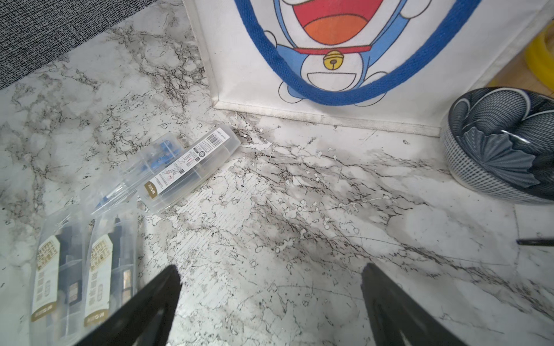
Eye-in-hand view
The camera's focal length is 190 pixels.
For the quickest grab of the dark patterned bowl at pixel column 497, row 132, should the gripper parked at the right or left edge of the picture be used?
right
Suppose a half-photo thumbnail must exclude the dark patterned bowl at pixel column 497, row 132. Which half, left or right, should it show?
left
